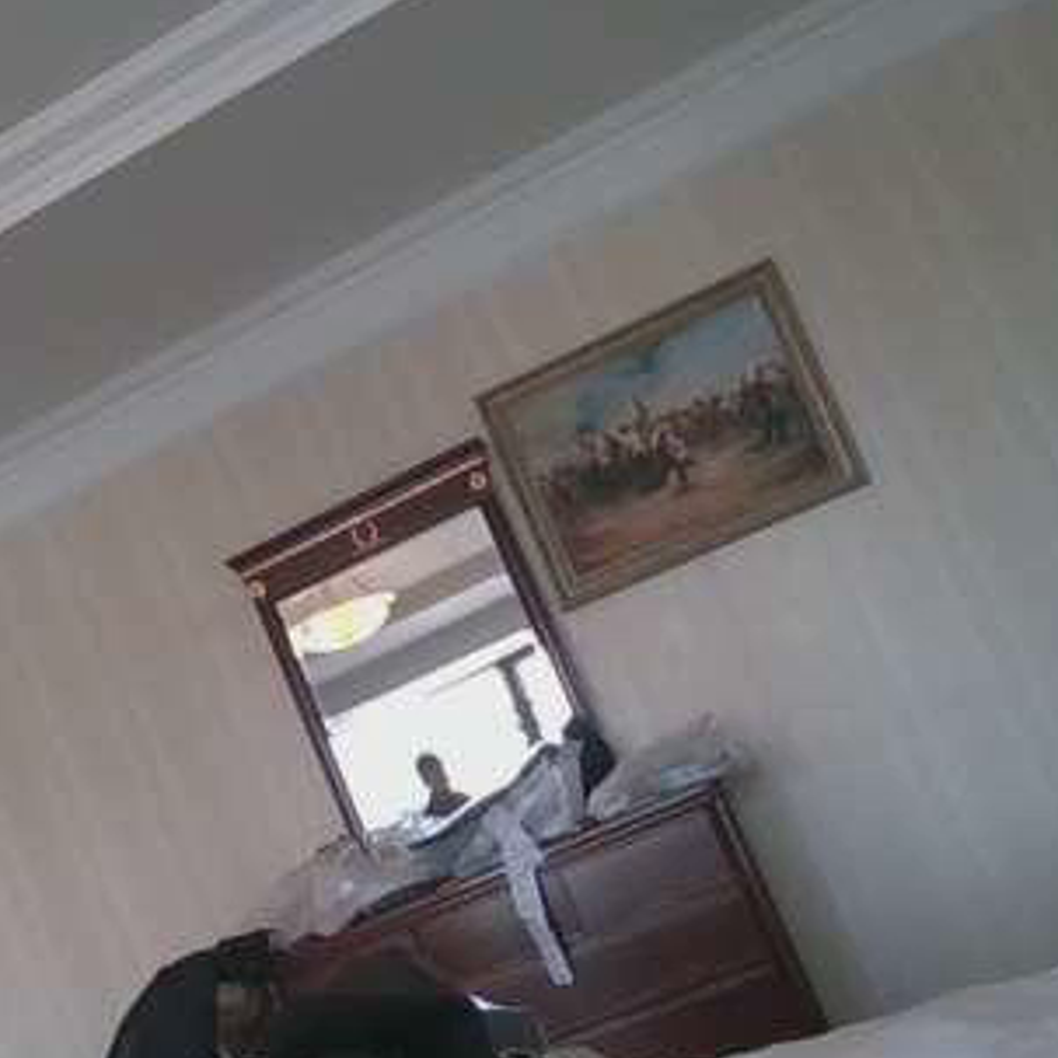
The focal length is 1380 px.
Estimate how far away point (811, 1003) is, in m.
2.881
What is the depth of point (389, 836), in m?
3.361
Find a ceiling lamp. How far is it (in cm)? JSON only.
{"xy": [347, 623], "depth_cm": 360.2}
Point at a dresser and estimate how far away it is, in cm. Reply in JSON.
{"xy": [654, 899], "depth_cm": 296.1}
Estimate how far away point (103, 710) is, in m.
3.833
